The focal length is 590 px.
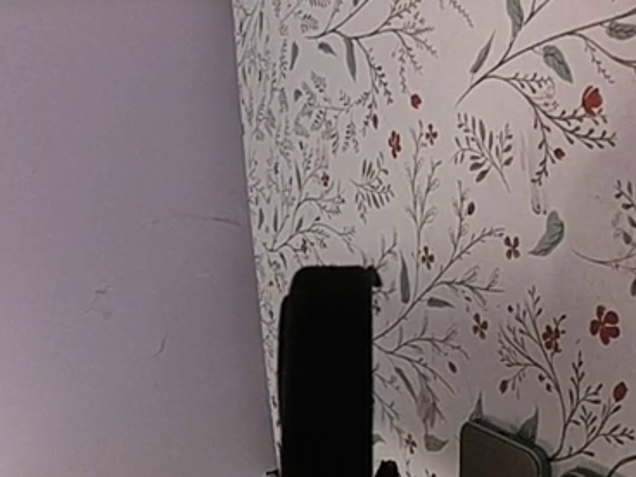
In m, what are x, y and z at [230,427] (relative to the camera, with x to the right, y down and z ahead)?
(-0.123, 0.270, 0.805)

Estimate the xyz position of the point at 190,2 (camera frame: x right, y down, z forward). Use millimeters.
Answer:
(-185, -343, 800)

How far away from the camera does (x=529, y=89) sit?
257mm

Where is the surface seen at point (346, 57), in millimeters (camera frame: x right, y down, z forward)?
(22, -138, 438)

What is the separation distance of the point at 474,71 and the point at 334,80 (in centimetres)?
18.8

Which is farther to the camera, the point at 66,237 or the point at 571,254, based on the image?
the point at 66,237

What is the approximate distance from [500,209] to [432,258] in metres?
0.075

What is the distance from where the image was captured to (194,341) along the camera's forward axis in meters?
0.791

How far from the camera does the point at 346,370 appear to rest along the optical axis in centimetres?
7.9

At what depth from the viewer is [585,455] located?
0.241 metres

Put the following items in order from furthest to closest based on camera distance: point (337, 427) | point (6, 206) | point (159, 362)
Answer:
point (159, 362) > point (6, 206) > point (337, 427)

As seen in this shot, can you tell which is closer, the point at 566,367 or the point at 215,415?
the point at 566,367

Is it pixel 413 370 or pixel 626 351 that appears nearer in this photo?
pixel 626 351

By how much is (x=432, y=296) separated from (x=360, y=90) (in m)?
0.161

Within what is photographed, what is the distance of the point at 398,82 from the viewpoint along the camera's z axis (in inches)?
14.58

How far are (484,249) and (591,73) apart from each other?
115 mm

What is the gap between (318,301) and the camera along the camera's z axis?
8.2cm

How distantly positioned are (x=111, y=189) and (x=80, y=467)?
1.268 ft

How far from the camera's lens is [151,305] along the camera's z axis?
2.531 feet

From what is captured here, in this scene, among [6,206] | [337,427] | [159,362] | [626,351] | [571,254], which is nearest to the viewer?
[337,427]

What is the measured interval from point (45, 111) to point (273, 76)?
342 millimetres

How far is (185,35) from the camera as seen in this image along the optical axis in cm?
79.6

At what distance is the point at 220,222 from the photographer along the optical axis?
0.808 meters
